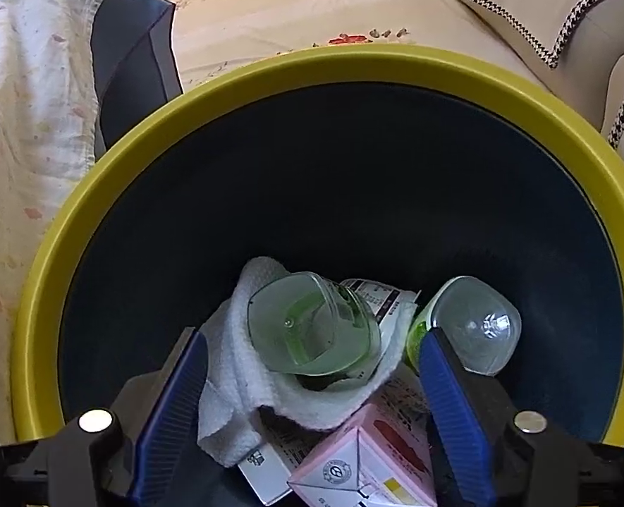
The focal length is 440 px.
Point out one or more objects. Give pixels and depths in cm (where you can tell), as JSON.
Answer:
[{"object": "cloth", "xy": [239, 389]}, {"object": "carton", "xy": [366, 481], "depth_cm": 15.2}]

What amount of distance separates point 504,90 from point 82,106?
0.24m

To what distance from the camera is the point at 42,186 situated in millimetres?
194

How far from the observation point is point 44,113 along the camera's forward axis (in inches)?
8.33

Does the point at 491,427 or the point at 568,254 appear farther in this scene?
the point at 568,254

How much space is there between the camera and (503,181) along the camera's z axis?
0.576 ft

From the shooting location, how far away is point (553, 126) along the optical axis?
140mm

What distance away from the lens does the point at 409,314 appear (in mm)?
246

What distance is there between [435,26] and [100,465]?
1.19 metres

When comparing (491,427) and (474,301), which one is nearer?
(491,427)

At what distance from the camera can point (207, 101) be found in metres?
0.19

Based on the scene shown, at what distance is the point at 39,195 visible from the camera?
7.48 inches

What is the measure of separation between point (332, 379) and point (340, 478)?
8.5 cm

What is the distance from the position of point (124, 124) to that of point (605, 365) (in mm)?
438

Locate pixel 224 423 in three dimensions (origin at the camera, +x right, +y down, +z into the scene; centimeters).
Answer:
(-4.7, 9.3, 22.0)

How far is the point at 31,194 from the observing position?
18.5 centimetres

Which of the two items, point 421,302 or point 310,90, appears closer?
point 310,90

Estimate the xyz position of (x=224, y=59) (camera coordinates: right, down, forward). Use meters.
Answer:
(-0.248, -0.544, 1.118)
